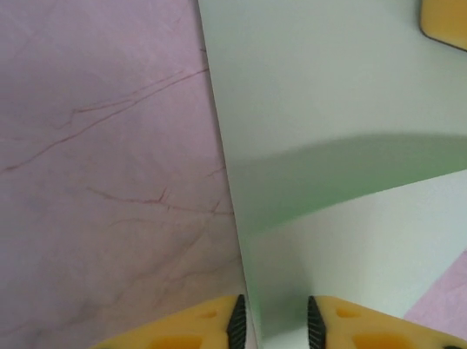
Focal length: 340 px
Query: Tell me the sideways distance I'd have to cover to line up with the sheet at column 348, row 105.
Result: Right 2.1cm
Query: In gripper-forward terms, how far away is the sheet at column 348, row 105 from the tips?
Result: 3.2cm
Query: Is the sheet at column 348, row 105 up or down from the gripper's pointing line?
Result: Up
